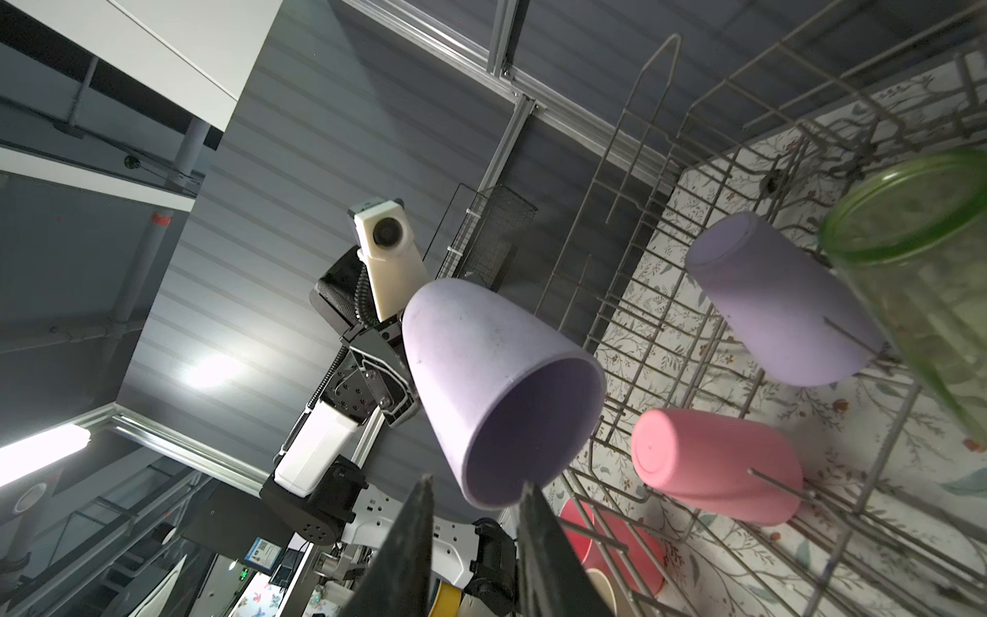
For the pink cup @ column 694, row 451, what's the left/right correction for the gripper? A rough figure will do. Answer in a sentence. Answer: The lateral move that lines the hand up with the pink cup @ column 694, row 451 is 166mm right.
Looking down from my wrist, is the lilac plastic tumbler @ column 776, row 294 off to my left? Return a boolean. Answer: False
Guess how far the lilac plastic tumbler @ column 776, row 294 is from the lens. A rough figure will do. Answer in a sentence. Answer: The lilac plastic tumbler @ column 776, row 294 sits 253mm from the camera.
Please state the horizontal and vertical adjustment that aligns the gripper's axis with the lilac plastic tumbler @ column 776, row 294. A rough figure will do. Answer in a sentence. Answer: To center the lilac plastic tumbler @ column 776, row 294 on the tool axis, the gripper moves 217mm right and 20mm down.
